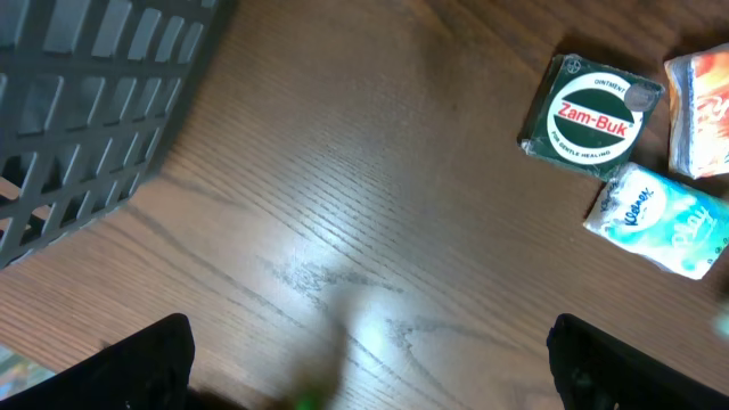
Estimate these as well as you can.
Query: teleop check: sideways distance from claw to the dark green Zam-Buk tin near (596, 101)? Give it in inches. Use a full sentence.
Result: I need to move sideways to line up with the dark green Zam-Buk tin near (596, 101), and the move is 5.6 in to the right.
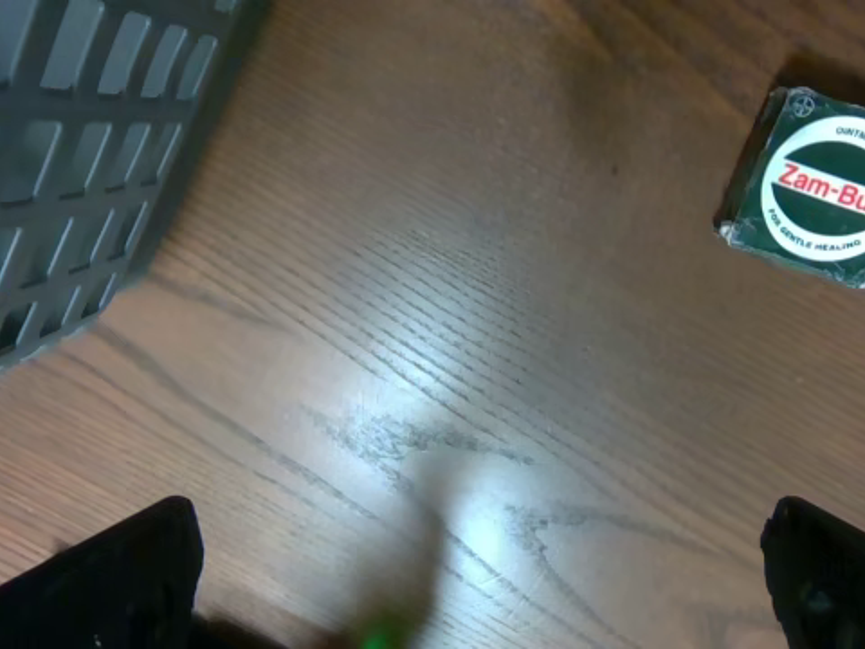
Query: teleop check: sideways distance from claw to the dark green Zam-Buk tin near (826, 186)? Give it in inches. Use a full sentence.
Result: I need to move sideways to line up with the dark green Zam-Buk tin near (826, 186), and the move is 5.4 in to the right.
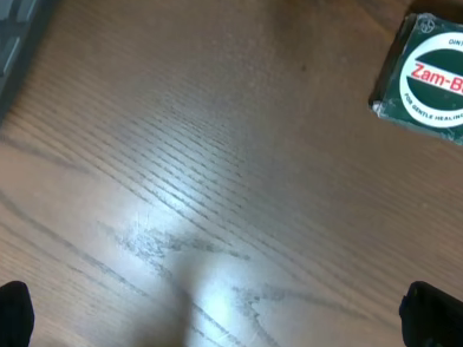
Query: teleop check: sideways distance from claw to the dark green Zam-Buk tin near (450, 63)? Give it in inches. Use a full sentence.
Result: I need to move sideways to line up with the dark green Zam-Buk tin near (450, 63), and the move is 5.6 in to the right.
